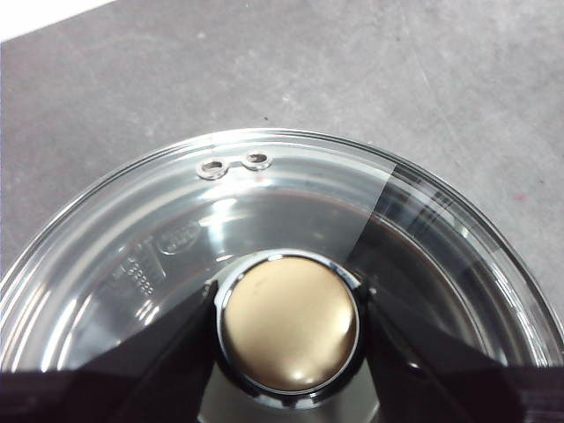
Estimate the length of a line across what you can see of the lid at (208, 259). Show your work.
Actual size ≈ 18.8 cm
Opposite edges: (18, 259), (518, 259)
Size in the image = 518 − 18 = 500 px
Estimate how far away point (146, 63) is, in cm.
47.4
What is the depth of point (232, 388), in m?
0.11
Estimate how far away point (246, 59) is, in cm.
48.8
